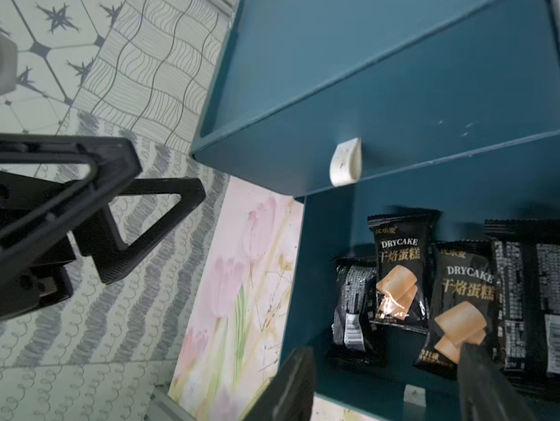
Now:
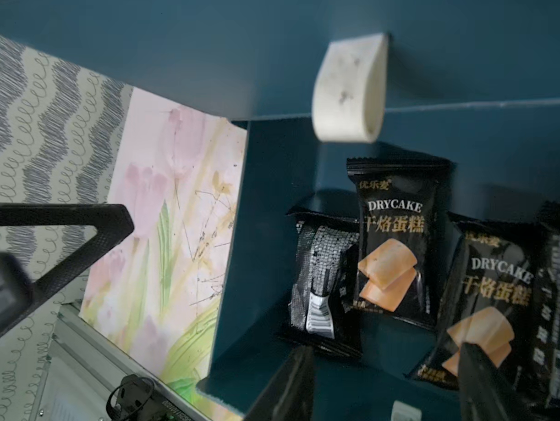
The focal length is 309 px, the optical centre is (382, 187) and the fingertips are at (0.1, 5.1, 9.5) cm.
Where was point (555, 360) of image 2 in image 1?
[506, 327]
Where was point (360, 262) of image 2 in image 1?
[378, 283]
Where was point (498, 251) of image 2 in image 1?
[465, 260]
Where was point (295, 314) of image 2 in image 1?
[336, 333]
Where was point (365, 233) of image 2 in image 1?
[380, 263]
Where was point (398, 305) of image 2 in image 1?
[407, 314]
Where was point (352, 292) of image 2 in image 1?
[375, 309]
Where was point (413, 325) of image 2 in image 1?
[419, 331]
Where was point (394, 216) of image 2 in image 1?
[399, 249]
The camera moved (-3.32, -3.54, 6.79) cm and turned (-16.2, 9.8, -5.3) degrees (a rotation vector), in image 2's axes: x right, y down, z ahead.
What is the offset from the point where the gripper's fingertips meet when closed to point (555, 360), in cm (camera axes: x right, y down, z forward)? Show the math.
Same point in image 1: (506, 327)
Lens distortion: small
With the camera's turn undone = (506, 327) rotated by (16.2, -9.8, 5.3) degrees = (433, 234)
Disparity in y = 234 - 360 = -126 px
Pixels from centre = 234 - 187 = 47 px
Depth = (focal length * move down - pixels from centre * move ahead) / disparity = (309 * (-3.54) - 47 * 6.79) / (-126) = (-1093.86 - 319.13) / (-126) = -1412.99 / (-126) = 11.2 cm
Right of the camera: about 6.3 cm
Down from the camera: about 5.9 cm
Offset = (right, down, depth) - fingertips = (6.3, 5.9, 11.2) - (0.1, 5.1, 9.5) = (6.2, 0.8, 1.7) cm
Between the fingers? no
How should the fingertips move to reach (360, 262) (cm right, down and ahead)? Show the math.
Same point in image 1: (378, 283)
Lens distortion: small
With the camera's turn undone = (378, 283) rotated by (16.2, -9.8, 5.3) degrees = (321, 190)
Disparity in y = 190 - 262 = -72 px
Pixels from centre = 190 - 187 = 3 px
Depth = (focal length * move down - pixels from centre * move ahead) / disparity = (309 * (-3.54) - 3 * 6.79) / (-72) = (-1093.86 - 20.37) / (-72) = -1114.23 / (-72) = 15.5 cm
Right of the camera: about -1.1 cm
Down from the camera: about 3.5 cm
Offset = (right, down, depth) - fingertips = (-1.1, 3.5, 15.5) - (0.1, 5.1, 9.5) = (-1.2, -1.6, 6.0) cm
Between the fingers? no
